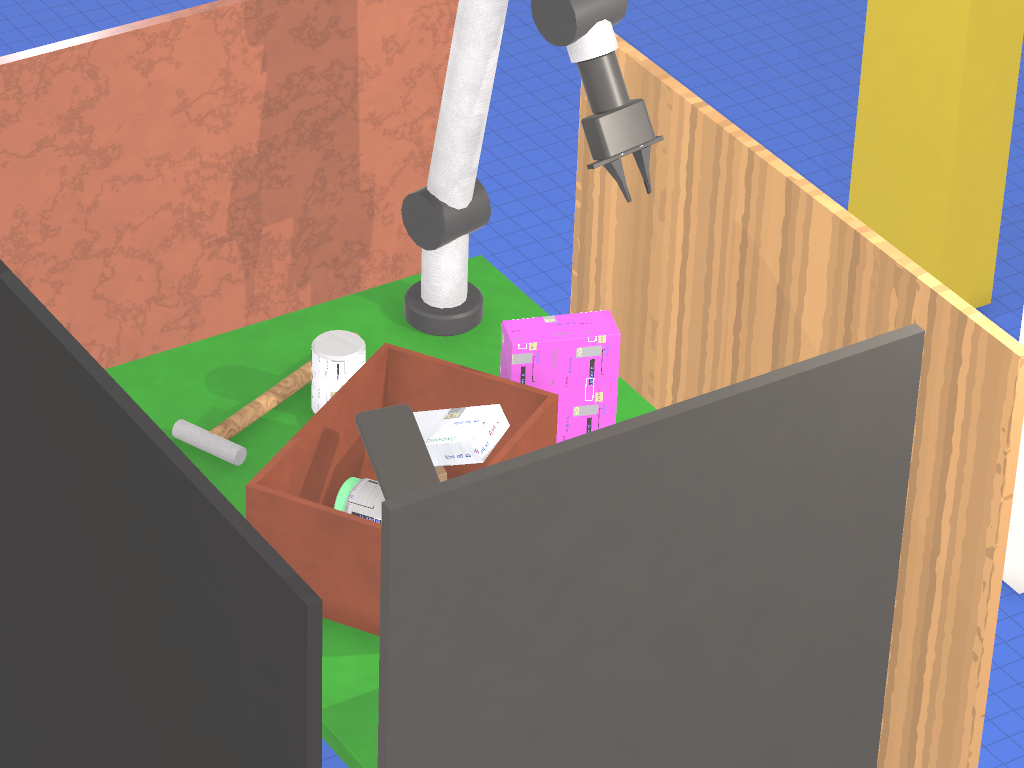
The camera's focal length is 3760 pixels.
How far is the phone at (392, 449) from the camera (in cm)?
510.3
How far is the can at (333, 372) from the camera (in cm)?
524.7
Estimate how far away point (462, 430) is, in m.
4.92
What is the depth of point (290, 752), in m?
4.47
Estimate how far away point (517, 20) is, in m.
7.94
